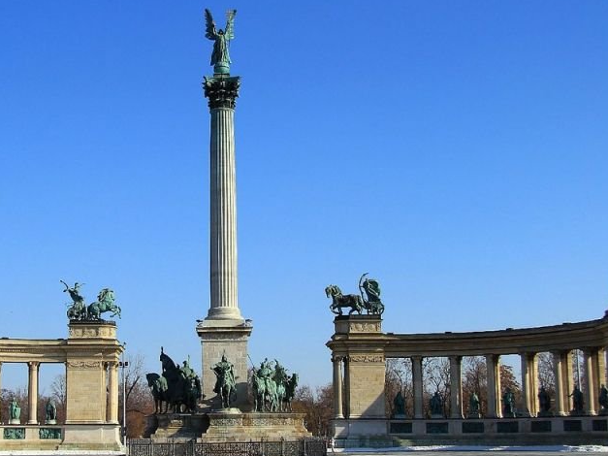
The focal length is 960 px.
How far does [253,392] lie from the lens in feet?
170

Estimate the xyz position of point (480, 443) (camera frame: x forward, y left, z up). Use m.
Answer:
(78.51, -14.15, -17.38)

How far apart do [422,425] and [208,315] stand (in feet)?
105

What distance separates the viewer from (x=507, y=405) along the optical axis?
8134cm

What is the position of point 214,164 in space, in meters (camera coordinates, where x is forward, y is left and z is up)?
(57.61, 5.40, 3.84)

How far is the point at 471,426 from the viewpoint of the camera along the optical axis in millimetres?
79969

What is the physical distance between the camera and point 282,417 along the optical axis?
50.6m

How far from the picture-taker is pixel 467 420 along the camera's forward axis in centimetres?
8020

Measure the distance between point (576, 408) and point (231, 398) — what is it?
36931mm

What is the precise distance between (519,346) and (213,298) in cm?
3343

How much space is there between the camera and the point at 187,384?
174 ft

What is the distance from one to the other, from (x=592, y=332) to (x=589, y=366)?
6466mm

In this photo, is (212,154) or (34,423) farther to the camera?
(34,423)

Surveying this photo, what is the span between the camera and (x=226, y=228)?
56.4m

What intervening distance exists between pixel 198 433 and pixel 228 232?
1198 cm

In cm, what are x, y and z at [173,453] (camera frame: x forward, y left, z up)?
(4407, 607, -1046)

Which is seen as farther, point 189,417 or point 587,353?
point 587,353

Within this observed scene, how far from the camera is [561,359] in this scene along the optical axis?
262ft

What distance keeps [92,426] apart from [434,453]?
29280mm

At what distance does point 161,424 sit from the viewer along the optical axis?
52.0m
